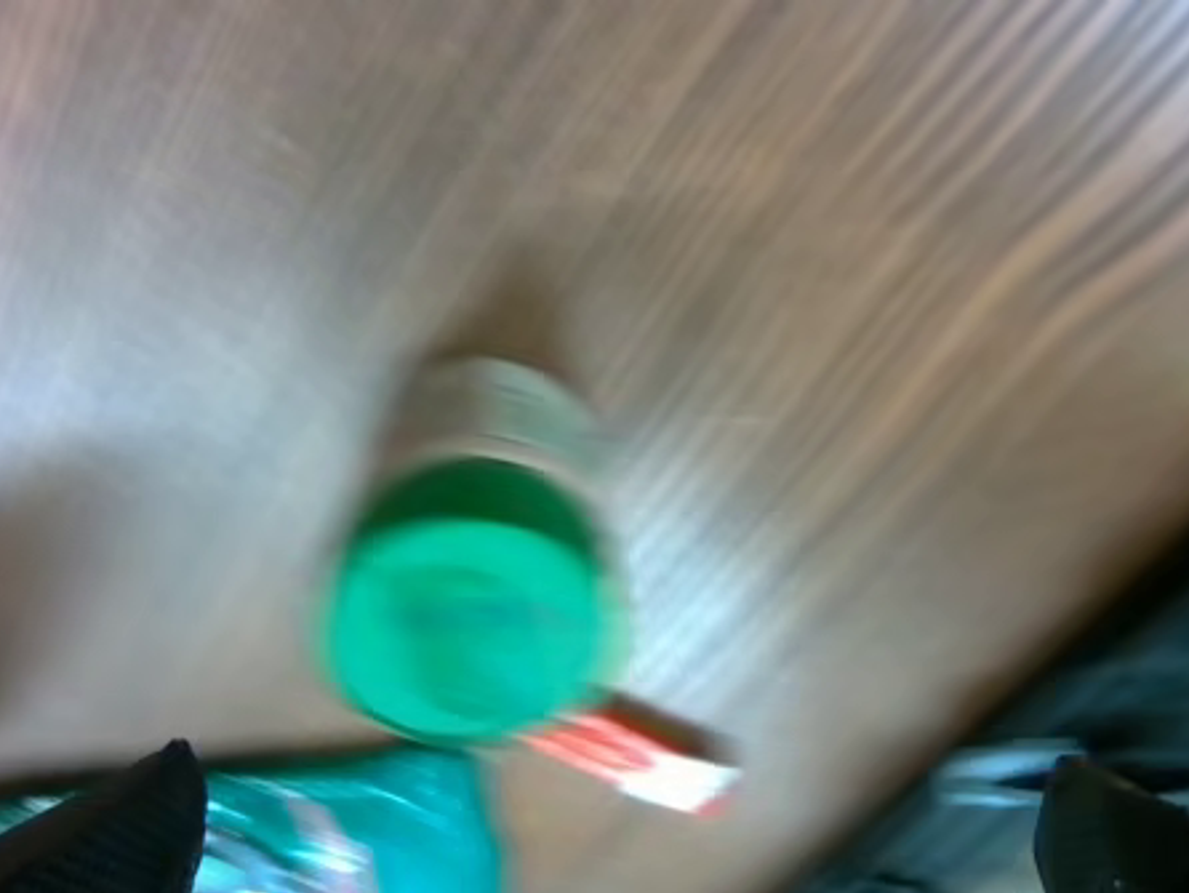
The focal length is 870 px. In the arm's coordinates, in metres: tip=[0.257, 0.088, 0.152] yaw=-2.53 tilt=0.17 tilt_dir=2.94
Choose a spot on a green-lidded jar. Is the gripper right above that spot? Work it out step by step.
Green-lidded jar: at (473, 593)
Spot straight below the gripper: (552, 284)
Gap right in the image ≈ -0.020 m
Gap up in the image ≈ -0.025 m
Image right, in the arm's axes = (cos(yaw), sin(yaw)) = (cos(-2.53), sin(-2.53)) = (-0.819, -0.574)
Image up, in the arm's axes = (-sin(yaw), cos(yaw)) = (0.574, -0.819)
Move = gap right * image right + gap up * image up = -0.020 * (-0.819, -0.574) + (-0.025) * (0.574, -0.819) = (0.002, 0.032) m
Goal = tip + move = (0.257, 0.088) + (0.002, 0.032) = (0.259, 0.120) m
Distance to move = sqrt(0.002^2 + 0.032^2) = 0.032 m
Lined up (within 0.02 m)? 0.032 >= 0.02, so no
